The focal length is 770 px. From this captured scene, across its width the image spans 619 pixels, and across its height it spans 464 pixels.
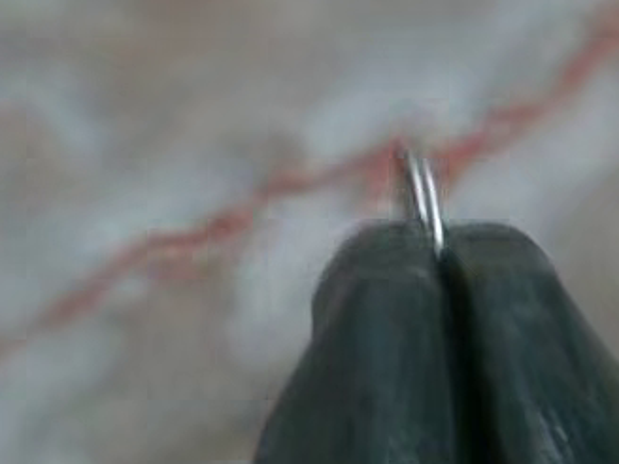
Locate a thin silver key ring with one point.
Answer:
(421, 195)

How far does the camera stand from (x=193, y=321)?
196mm

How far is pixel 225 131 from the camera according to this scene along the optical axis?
7.16 inches

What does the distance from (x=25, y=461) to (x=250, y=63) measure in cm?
11.6

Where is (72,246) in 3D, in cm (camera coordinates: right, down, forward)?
(-5.5, 0.3, 18.4)

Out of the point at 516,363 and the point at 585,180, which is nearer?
the point at 516,363

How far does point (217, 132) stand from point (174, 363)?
61 millimetres

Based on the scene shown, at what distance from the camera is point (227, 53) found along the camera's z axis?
176mm

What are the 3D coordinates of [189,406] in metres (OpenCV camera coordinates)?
(-0.032, 0.046, 0.204)

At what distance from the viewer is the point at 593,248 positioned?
21.3 centimetres

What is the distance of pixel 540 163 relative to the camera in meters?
0.201

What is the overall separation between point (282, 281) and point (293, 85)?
0.164 feet

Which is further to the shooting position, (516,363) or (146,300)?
(146,300)

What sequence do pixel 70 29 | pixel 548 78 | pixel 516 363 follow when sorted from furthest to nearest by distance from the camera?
1. pixel 548 78
2. pixel 70 29
3. pixel 516 363

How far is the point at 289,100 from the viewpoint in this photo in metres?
0.183

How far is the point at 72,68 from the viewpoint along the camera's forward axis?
0.172 meters

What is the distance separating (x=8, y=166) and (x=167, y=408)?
0.073 meters

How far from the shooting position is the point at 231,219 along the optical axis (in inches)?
7.45
